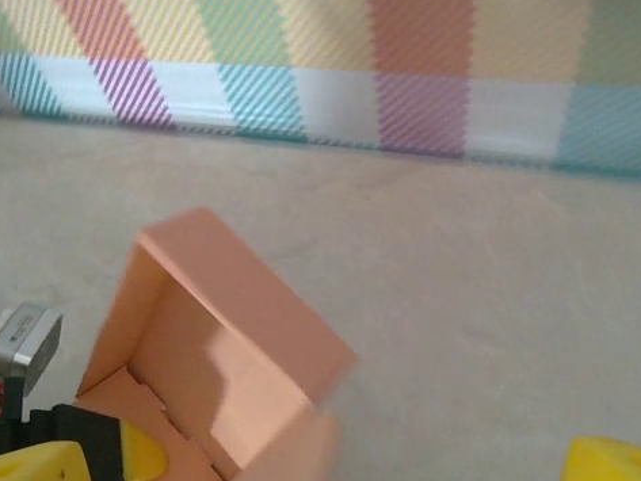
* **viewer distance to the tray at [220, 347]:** 0.273 m
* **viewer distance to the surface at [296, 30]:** 0.510 m
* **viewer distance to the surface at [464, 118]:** 0.520 m
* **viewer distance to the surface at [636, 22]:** 0.410 m
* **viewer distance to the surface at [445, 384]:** 0.387 m
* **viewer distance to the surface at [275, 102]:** 0.583 m
